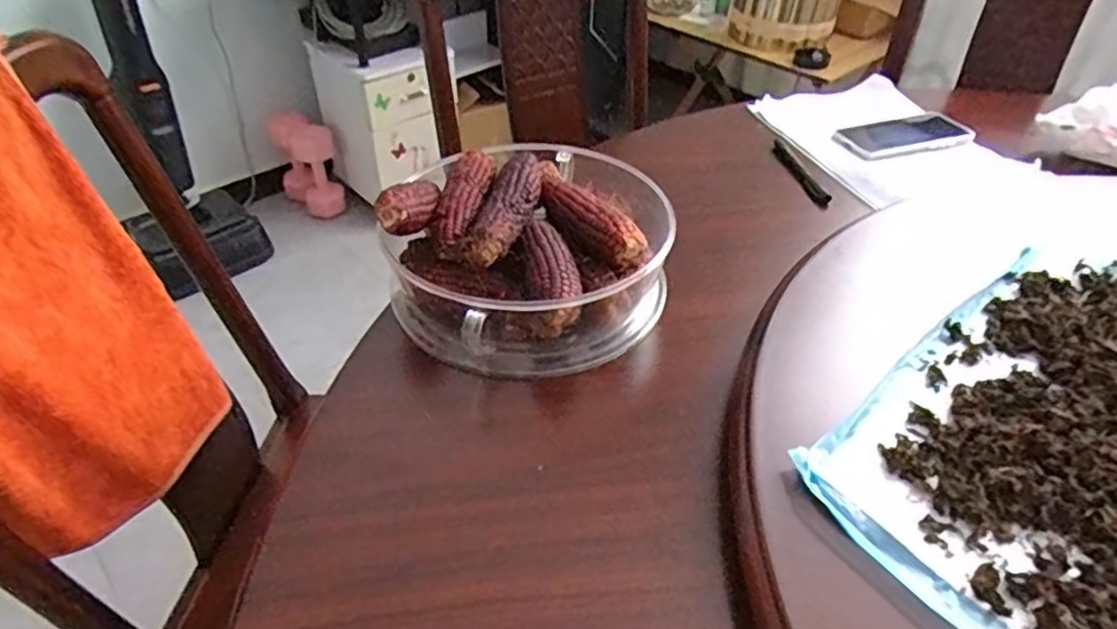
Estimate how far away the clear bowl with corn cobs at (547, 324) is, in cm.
58.1
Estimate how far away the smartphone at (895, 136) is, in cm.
83.6
